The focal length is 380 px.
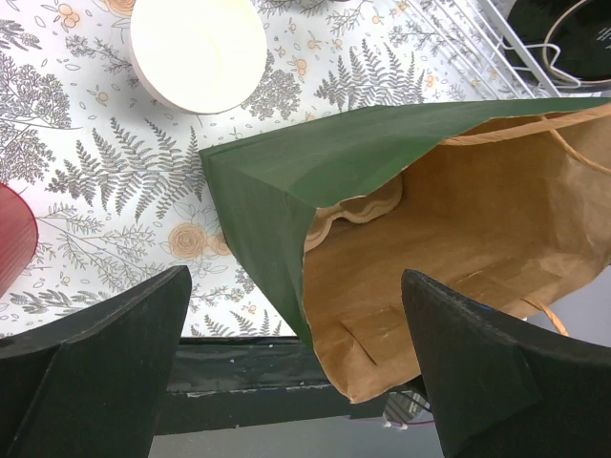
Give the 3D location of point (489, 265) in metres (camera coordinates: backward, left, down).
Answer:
(-0.291, -0.150, 0.026)

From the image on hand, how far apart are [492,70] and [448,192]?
0.857 ft

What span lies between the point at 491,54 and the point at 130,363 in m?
0.58

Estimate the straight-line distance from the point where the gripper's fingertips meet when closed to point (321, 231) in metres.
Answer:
0.24

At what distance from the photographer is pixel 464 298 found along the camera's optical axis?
10.7 cm

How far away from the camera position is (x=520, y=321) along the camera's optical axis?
0.09m

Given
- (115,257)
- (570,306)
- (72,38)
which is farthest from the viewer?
(570,306)

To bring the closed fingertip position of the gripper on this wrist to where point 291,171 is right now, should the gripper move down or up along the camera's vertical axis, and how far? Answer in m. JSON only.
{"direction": "up", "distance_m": 0.050}

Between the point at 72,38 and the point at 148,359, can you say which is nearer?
the point at 148,359

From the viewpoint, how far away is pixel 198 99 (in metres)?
0.25

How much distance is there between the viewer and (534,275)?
0.869 ft

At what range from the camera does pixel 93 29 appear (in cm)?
32.4

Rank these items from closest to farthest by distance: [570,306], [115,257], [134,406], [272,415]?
[134,406] < [115,257] < [272,415] < [570,306]

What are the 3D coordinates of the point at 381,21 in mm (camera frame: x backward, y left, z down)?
(-432, -97, -246)

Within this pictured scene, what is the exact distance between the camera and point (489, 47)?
1.658ft

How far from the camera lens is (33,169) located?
1.087ft

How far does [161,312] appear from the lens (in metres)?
0.12

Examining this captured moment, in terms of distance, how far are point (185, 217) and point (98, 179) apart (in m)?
0.09

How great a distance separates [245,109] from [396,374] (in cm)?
30.3

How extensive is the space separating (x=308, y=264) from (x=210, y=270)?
0.412 feet

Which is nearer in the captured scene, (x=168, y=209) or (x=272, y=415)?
(x=168, y=209)

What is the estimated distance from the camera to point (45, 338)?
7.7 cm

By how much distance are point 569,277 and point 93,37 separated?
1.395 feet

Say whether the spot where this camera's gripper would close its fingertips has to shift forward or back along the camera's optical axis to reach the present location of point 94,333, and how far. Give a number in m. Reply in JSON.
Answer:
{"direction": "back", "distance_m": 0.068}

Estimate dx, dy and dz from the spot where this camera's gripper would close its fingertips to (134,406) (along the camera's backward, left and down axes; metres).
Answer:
(0.049, 0.043, 0.029)

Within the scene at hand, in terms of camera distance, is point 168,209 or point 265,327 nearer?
point 168,209

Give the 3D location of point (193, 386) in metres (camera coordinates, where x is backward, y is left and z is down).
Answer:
(-0.449, 0.126, 0.186)
